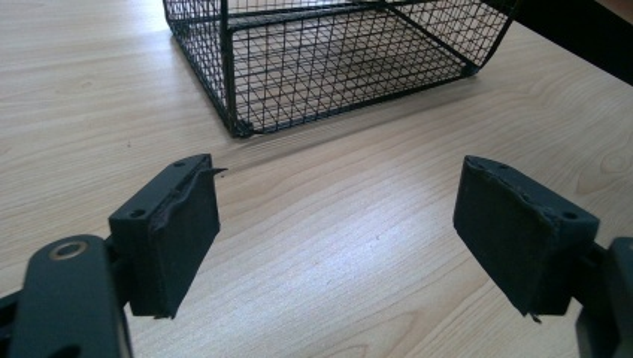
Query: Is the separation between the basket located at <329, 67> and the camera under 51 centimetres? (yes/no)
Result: Yes.
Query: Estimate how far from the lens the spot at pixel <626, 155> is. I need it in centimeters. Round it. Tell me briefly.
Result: Close to 34 centimetres.
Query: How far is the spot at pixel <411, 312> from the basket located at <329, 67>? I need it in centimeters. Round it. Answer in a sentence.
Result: They're about 27 centimetres apart.
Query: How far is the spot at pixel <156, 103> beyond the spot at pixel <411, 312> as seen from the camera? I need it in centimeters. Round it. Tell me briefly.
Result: About 9 centimetres further away.
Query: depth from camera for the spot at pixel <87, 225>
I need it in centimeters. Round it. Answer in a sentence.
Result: The camera is 21 centimetres from the spot at pixel <87, 225>.
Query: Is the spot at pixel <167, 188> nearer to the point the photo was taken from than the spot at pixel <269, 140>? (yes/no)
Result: Yes.
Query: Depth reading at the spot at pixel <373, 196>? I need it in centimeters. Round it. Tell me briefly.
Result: Looks like 26 centimetres.
